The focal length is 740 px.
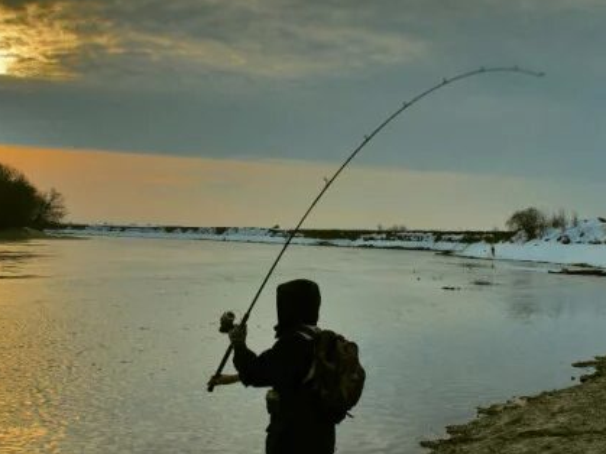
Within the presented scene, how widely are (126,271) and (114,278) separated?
25.1ft

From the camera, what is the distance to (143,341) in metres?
17.6

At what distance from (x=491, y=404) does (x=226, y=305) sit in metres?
16.0

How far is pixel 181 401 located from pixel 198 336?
7.49m

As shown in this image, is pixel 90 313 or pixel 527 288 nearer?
pixel 90 313

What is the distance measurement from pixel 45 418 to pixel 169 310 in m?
14.7

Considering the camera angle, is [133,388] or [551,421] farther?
[133,388]

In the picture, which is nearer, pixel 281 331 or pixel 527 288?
pixel 281 331

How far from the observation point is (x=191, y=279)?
40.7 meters

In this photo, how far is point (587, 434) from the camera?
939cm

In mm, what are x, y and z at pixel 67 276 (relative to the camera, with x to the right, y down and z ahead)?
(-12243, 2600, 37796)

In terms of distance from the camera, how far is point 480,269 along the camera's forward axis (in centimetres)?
6180

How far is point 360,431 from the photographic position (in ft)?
33.3

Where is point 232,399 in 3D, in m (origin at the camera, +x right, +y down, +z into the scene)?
(-1.15, 2.79, 11.87)

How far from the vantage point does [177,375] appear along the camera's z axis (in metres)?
13.7

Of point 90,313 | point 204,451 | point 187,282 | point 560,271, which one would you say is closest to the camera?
point 204,451

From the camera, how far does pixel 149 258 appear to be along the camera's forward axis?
70.9 m

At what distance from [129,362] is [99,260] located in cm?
4548

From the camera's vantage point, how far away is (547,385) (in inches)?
546

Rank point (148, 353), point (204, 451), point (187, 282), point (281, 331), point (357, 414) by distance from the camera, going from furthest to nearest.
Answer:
1. point (187, 282)
2. point (148, 353)
3. point (357, 414)
4. point (204, 451)
5. point (281, 331)

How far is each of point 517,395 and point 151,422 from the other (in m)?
6.35

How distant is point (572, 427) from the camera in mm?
9805

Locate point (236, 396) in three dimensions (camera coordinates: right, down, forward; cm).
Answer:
(-110, 280, 1212)
